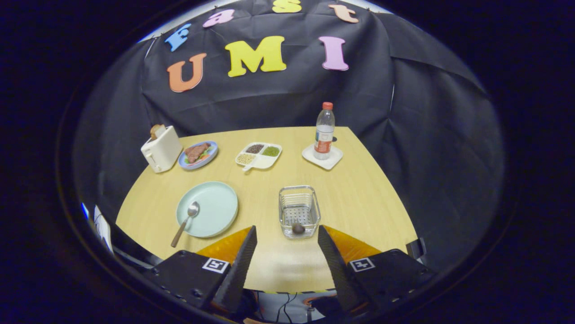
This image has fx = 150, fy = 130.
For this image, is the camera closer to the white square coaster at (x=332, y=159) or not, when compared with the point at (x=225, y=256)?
No.
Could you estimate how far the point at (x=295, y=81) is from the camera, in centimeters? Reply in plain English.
Approximately 76.1 centimeters.
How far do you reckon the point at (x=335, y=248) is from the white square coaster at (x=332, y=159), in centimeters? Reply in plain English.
Roughly 44.5 centimeters in a straight line.
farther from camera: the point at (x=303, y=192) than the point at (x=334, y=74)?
No.
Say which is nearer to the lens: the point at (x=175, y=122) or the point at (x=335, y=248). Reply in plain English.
The point at (x=335, y=248) sits closer.
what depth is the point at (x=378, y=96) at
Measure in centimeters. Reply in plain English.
I'd estimate 76.5 centimeters.
